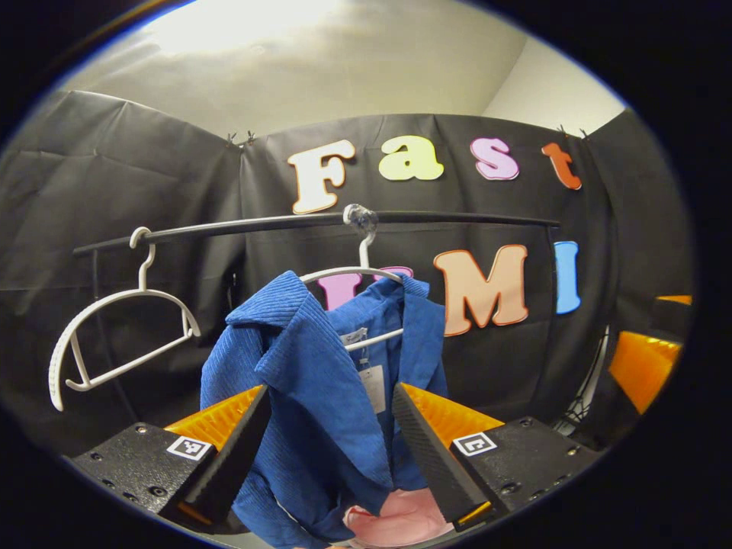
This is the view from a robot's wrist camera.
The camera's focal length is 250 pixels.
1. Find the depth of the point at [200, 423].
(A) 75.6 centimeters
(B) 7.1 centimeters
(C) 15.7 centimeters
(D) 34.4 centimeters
B
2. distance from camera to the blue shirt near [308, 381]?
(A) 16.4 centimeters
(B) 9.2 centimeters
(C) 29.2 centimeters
A
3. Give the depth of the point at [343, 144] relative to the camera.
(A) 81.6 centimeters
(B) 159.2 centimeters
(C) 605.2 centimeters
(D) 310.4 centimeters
A
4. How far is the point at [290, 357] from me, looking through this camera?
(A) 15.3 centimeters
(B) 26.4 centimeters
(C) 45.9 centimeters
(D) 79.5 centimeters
A
